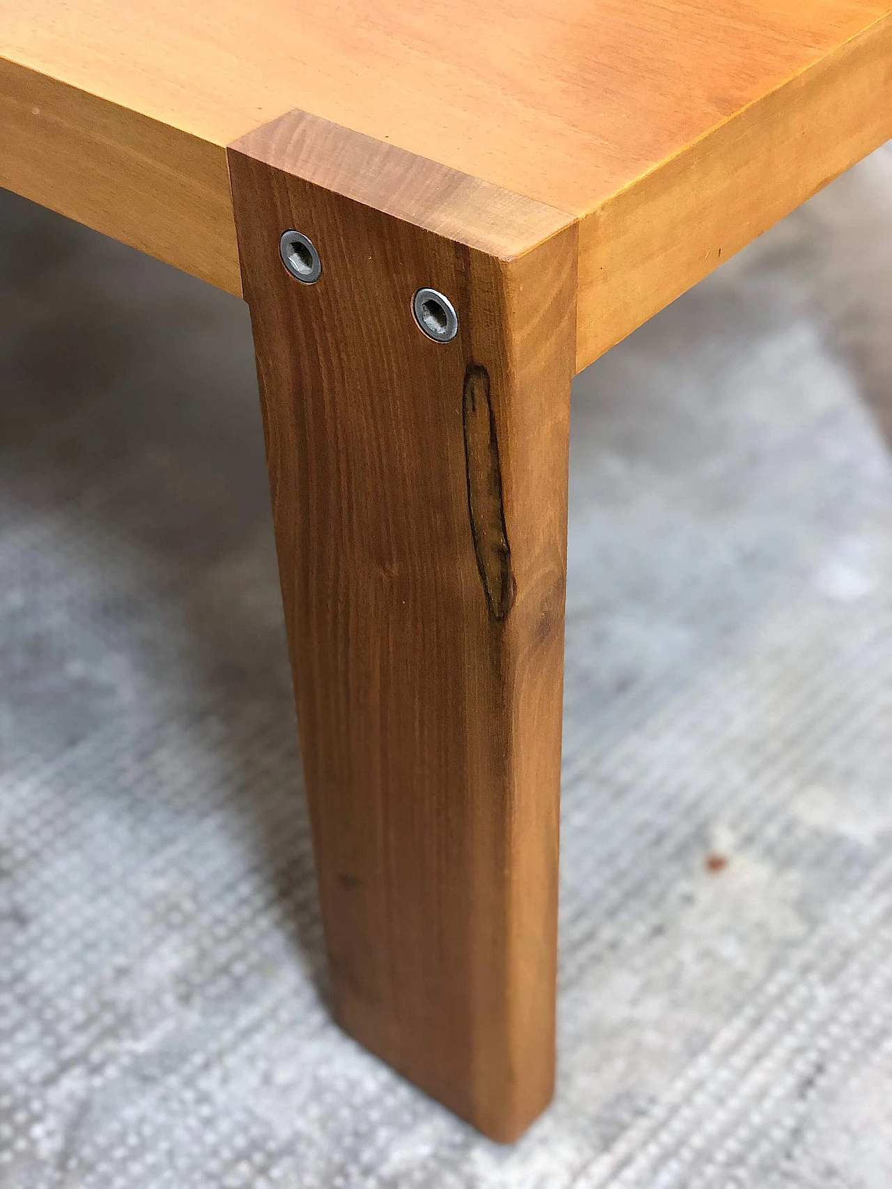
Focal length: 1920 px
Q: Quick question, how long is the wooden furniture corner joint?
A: It comes to about 340 millimeters.
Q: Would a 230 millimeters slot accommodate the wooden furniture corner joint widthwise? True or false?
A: True.
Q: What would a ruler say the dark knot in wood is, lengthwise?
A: It's 83 millimeters long.
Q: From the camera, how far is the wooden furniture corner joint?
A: Depth: 666 millimeters.
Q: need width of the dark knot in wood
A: Best guess: 10 millimeters.
